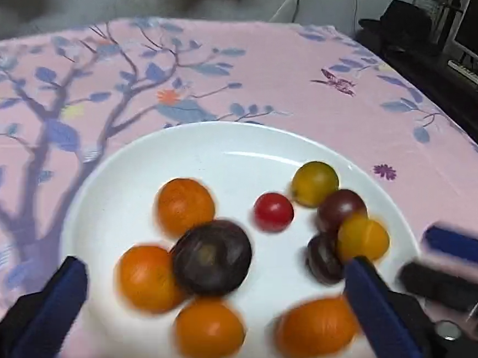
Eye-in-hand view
Since the yellow fruit at <316, 180> won't move, the white plate at <242, 161> must go to the right in the image to meet it.
Horizontal move in the image needed to bring the round brown fruit at <322, 260> to the white plate at <242, 161>: left.
In image terms, the vertical direction the round brown fruit at <322, 260> must move to reach the yellow fruit at <316, 180> is up.
Considering only the image's vertical axis, the way the round brown fruit at <322, 260> lies from the white plate at <242, 161> is down.
Carrying the biggest dark fruit at <212, 258> to the yellow fruit at <316, 180> means a horizontal move to the right in the frame.
